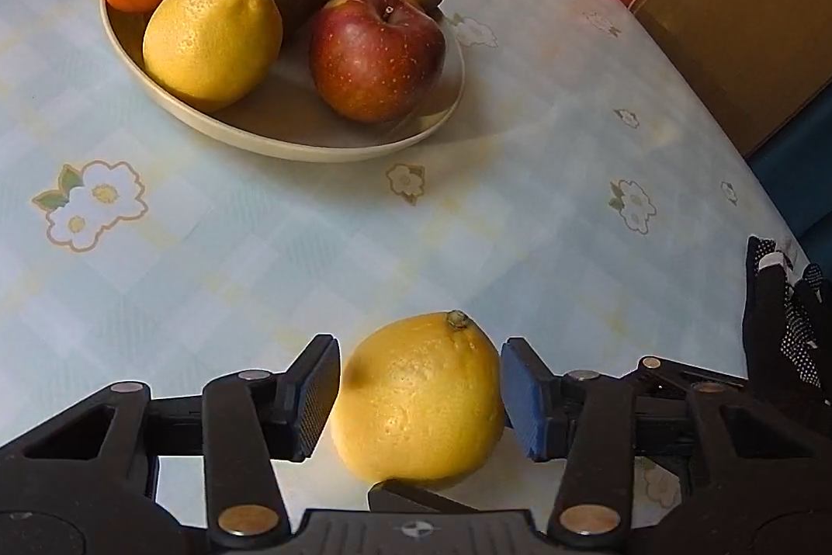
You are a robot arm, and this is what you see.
Camera-to-beige plate at pixel (281, 119) range?
Answer:
25.7 centimeters
I'm curious how wide the red-brown apple at pixel (376, 52) is.
Answer:
6.0 centimeters
